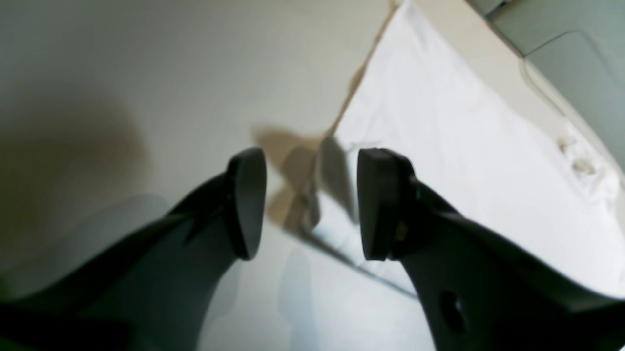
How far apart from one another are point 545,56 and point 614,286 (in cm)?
37.9

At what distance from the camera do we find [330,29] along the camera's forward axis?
0.293 m

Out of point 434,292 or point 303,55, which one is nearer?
point 434,292

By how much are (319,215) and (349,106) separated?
120mm

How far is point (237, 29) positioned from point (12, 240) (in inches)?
8.37

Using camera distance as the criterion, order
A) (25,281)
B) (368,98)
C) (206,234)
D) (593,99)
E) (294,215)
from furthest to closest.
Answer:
(593,99) > (368,98) > (294,215) > (25,281) > (206,234)

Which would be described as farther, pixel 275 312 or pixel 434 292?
pixel 275 312

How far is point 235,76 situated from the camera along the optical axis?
22.0cm

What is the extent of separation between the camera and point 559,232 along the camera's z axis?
36.0 cm

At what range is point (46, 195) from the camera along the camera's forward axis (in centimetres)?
14.5

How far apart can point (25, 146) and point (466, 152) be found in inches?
15.49

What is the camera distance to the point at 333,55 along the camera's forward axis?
0.926ft

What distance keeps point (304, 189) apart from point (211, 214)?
0.457 ft

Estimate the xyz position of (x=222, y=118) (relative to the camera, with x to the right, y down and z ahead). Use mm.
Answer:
(-73, -46, 204)

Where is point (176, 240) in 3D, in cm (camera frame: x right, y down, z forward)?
(-3.5, 1.6, 6.6)

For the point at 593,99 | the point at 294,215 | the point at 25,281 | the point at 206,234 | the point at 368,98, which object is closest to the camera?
the point at 206,234

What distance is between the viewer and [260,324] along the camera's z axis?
6.78 inches

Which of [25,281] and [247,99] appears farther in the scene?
[247,99]

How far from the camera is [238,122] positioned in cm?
20.9

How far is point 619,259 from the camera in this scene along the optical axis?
410 mm

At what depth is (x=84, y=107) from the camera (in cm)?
16.5

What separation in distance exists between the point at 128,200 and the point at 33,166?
1.96 inches

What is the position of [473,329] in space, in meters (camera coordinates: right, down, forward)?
(0.037, 0.036, 0.062)
